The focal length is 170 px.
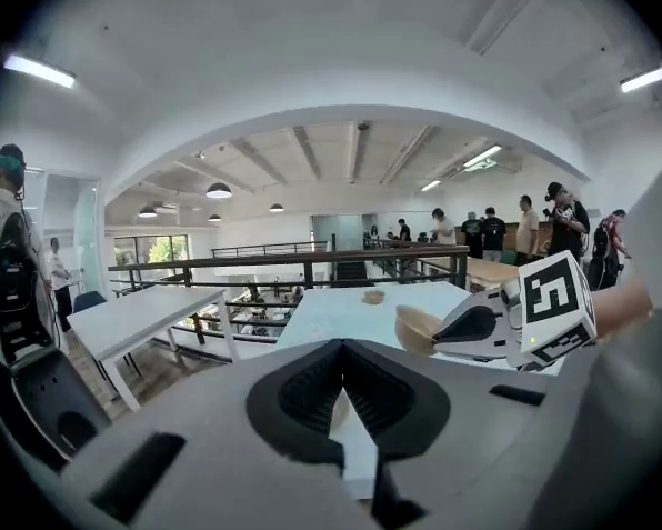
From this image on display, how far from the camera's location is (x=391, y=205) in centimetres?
588.9

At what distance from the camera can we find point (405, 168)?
16.295 ft

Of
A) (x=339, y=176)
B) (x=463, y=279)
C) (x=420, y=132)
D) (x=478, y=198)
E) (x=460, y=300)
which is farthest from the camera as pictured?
(x=339, y=176)

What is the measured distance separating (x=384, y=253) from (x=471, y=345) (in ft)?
3.561

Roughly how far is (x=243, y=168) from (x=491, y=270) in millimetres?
6614

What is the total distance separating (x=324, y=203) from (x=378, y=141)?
313.1 centimetres

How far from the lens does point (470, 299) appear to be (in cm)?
20.1

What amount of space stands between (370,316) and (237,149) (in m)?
4.981

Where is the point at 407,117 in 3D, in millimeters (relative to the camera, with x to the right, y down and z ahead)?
(641, -1277, 1063)

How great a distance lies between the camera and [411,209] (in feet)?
18.782

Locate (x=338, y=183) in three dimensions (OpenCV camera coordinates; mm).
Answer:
(260, -3187, 6157)

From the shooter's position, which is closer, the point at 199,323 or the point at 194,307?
the point at 194,307

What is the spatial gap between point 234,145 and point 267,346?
4.558 meters

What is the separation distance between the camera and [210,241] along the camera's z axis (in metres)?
6.897

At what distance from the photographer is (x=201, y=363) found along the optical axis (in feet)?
4.372

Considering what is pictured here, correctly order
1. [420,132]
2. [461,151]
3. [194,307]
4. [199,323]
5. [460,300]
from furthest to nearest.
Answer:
1. [461,151]
2. [420,132]
3. [199,323]
4. [194,307]
5. [460,300]

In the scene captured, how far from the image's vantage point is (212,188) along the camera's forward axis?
9.239 ft

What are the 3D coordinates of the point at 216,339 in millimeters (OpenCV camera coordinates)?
(-1309, 851, 1638)

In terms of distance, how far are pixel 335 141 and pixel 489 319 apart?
519.2cm

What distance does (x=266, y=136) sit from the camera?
137.45 inches

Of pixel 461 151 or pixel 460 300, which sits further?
pixel 461 151

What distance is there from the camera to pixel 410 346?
9.31 inches

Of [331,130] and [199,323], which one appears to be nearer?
[199,323]
